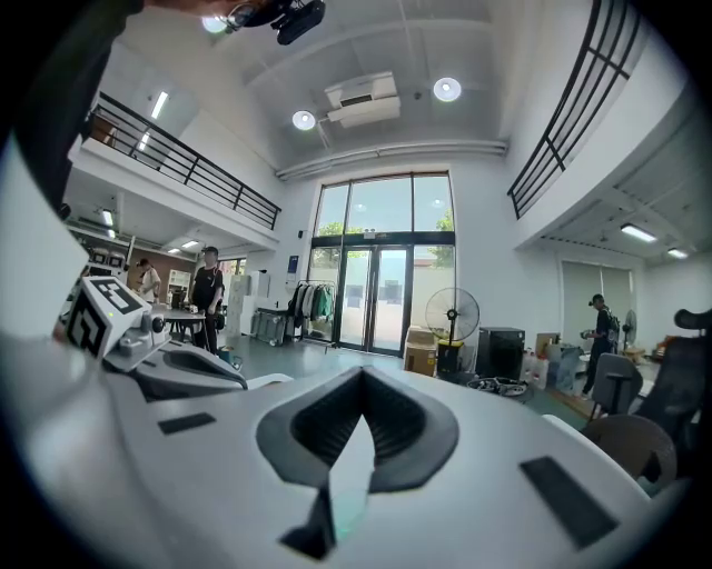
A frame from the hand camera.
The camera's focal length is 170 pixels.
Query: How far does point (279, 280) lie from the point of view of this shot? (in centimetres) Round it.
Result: About 447 centimetres
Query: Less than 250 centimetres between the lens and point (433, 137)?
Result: Nope
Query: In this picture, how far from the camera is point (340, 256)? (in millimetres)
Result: About 4274 millimetres
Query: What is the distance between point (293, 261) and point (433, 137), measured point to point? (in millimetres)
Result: About 5153 millimetres
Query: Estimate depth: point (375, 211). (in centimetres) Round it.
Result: About 424 centimetres
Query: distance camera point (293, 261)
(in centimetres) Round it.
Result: About 444 centimetres
